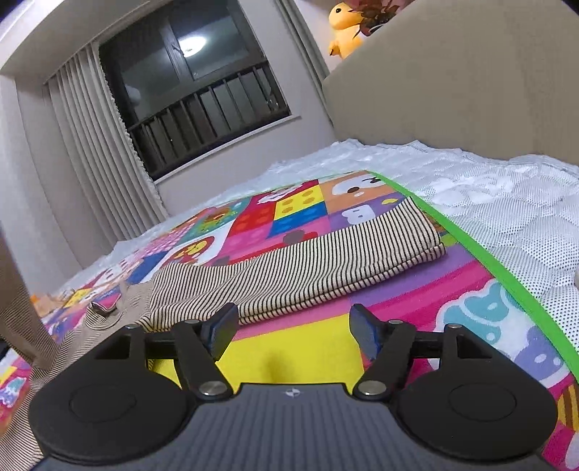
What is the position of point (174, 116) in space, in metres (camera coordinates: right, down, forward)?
(-0.969, -1.069, 1.901)

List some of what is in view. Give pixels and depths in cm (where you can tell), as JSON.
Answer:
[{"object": "beige padded headboard", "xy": [452, 91], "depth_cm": 37.0}, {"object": "white mesh mattress", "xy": [507, 203]}, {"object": "dark window", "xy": [195, 94]}, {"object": "bright patchwork play mat", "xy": [290, 341], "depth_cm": 18.1}]

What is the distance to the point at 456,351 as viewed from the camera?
0.064 meters

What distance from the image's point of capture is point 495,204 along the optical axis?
21.3 cm

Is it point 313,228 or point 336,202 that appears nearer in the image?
point 313,228

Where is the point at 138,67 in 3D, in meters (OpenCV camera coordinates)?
(-1.331, -1.546, 1.681)

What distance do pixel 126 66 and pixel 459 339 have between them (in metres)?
2.723

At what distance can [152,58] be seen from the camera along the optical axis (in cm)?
167.4

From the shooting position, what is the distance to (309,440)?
0.039 metres

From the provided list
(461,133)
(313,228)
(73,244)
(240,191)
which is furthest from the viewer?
(73,244)

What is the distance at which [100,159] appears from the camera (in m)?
1.734

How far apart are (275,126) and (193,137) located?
0.686m

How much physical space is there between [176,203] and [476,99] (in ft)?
7.005

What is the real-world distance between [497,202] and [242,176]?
1.975 metres

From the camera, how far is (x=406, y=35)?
405mm

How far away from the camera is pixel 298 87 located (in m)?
1.826

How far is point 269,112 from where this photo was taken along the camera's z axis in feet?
6.439

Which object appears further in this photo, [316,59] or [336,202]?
[316,59]
